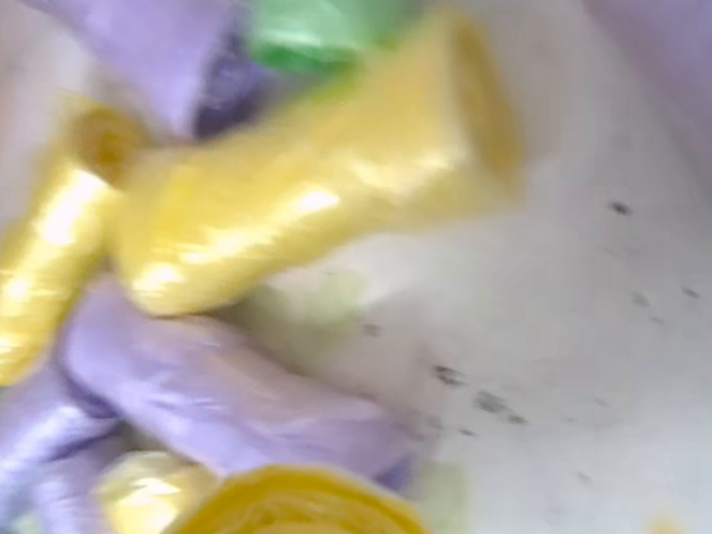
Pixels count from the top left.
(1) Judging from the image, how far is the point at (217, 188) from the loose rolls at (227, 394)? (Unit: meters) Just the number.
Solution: 0.050
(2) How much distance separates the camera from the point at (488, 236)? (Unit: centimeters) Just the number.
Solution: 17.7
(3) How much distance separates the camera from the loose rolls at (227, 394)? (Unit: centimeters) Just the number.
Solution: 18.6
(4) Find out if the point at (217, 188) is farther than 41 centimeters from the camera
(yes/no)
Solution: No.
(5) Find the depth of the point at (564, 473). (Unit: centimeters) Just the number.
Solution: 17.3
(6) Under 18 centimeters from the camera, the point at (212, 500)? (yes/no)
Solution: Yes.
